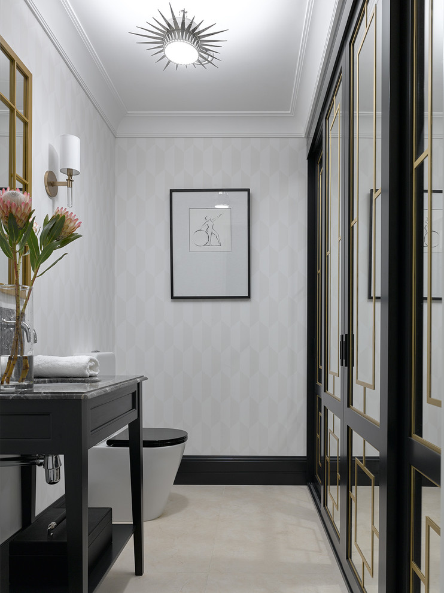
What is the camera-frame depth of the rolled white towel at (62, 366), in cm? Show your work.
Edges: (33, 366), (98, 366)
Physical size across the line of sight ≈ 21.6 cm
Apparent size = 98 − 33 = 65 px
Focal length ≈ 530 px
Depth = focal length × physical size ÷ apparent size = 530 × 21.6 ÷ 65 = 176.1 cm
